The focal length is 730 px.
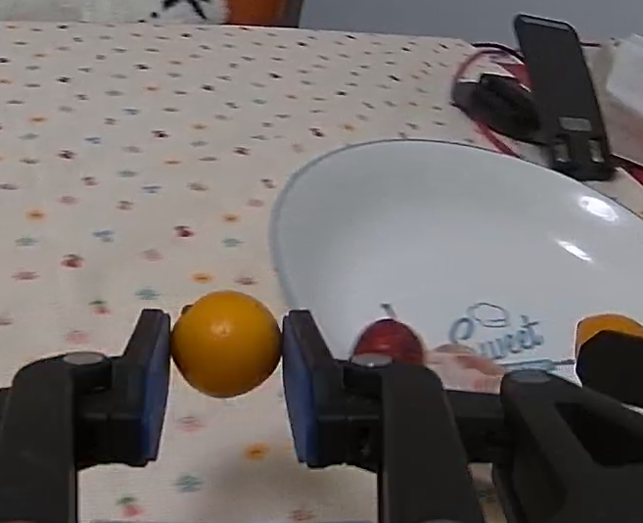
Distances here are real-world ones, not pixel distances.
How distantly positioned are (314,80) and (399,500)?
0.433 metres

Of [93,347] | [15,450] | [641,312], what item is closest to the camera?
[15,450]

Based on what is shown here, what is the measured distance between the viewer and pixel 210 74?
45.3 cm

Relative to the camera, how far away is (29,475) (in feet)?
0.241

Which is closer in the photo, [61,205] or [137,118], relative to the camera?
[61,205]

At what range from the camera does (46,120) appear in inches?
14.14

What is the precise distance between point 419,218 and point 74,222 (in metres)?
0.155

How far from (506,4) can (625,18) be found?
0.276m

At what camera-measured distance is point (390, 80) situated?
0.502m

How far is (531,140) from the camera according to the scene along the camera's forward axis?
478 mm

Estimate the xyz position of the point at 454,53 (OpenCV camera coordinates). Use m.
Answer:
(0.116, -0.174, 0.598)

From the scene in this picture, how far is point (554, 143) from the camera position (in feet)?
1.486

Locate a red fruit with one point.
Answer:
[388,341]

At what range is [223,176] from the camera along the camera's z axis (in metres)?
0.355

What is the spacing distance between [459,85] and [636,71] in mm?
135

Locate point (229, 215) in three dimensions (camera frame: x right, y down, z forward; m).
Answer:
(-0.042, -0.021, 0.330)

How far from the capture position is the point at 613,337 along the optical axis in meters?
0.181

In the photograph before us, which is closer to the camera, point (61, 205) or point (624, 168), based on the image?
point (61, 205)
